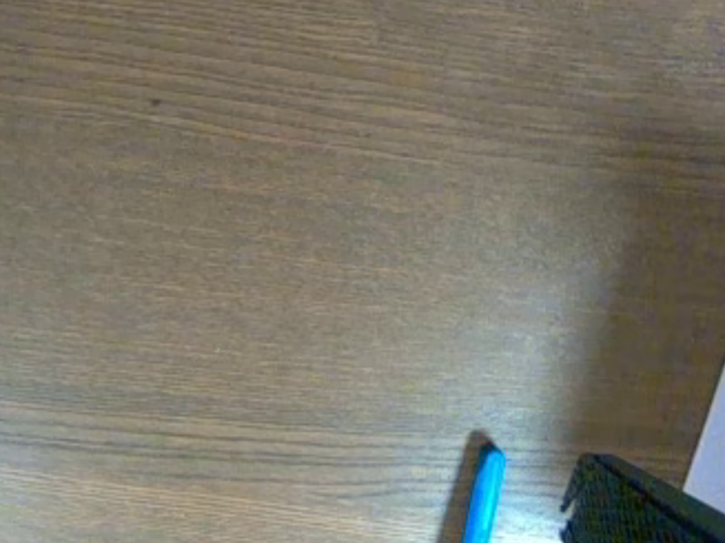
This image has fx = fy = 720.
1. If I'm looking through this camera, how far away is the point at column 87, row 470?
0.344 m
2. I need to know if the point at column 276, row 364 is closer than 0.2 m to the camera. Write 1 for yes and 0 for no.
0
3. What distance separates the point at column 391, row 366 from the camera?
0.359 m
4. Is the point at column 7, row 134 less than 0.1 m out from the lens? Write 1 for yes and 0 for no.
0
